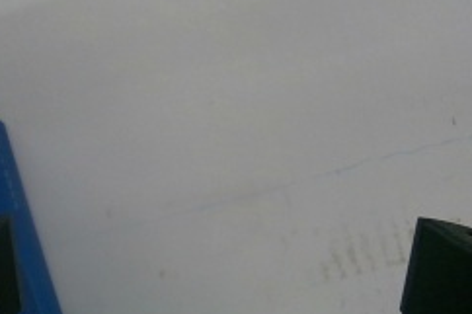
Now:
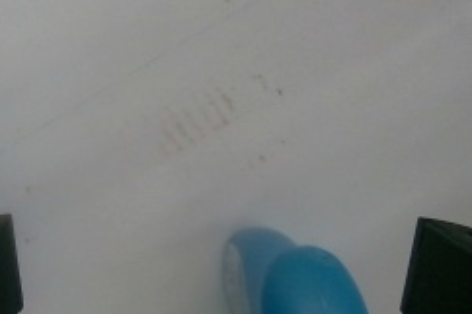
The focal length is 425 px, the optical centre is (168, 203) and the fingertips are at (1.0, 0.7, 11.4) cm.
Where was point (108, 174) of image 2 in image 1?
[254, 282]
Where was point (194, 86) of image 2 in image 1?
[380, 213]
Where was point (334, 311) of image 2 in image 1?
out of view
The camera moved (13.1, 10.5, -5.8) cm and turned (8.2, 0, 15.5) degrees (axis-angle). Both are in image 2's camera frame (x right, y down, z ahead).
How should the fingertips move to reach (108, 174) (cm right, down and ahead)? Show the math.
Same point in image 1: (254, 282)
Lens distortion: small
With the camera's turn undone = (254, 282) rotated by (-8.2, 0, -15.5) degrees = (284, 319)
Parallax in x = 284 - 108 = 176 px
Pixels from centre = 284 - 168 = 116 px
Depth = (focal length × move right - pixels from centre × move ahead) / parallax = (425 × 13.1 - 116 × (-5.8)) / 176 = (5567.5 - (-672.8)) / 176 = 6240.3 / 176 = 35.5 cm
Right of the camera = (x - centre x) × depth / focal length = (108 - 168) × 35.5 / 425 = -5.0 cm
Down from the camera = (y - centre y) × depth / focal length = (174 - 203) × 35.5 / 425 = -2.4 cm
Offset = (right, down, depth) - fingertips = (-5.0, -2.4, 35.5) - (1.0, 0.7, 11.4) = (-6.0, -3.1, 24.1) cm
Is that point where the fingertips would close? no
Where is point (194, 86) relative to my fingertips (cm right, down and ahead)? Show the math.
Same point in image 1: (380, 213)
Lens distortion: small
With the camera's turn undone = (380, 213) rotated by (-8.2, 0, -15.5) degrees = (384, 216)
Parallax in x = 384 - 194 = 190 px
Pixels from centre = 384 - 168 = 216 px
Depth = (focal length × move right - pixels from centre × move ahead) / parallax = (425 × 13.1 - 216 × (-5.8)) / 190 = (5567.5 - (-1252.8)) / 190 = 6820.3 / 190 = 35.9 cm
Right of the camera = (x - centre x) × depth / focal length = (194 - 168) × 35.9 / 425 = 2.2 cm
Down from the camera = (y - centre y) × depth / focal length = (86 - 203) × 35.9 / 425 = -9.9 cm
Offset = (right, down, depth) - fingertips = (2.2, -9.9, 35.9) - (1.0, 0.7, 11.4) = (1.2, -10.6, 24.5) cm
Is that point where the fingertips would close? no
